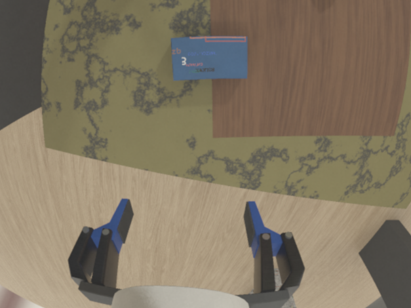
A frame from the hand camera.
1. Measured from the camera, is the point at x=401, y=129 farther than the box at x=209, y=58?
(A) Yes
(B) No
(A) Yes
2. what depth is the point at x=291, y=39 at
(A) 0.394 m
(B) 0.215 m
(B) 0.215 m
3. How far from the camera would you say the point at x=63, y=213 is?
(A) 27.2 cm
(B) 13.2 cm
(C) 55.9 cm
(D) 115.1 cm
(D) 115.1 cm
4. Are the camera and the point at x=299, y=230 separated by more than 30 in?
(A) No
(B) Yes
(B) Yes
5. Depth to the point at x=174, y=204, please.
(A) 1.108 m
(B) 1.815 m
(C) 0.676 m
(A) 1.108 m
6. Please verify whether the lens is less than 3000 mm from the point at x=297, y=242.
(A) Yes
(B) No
(A) Yes
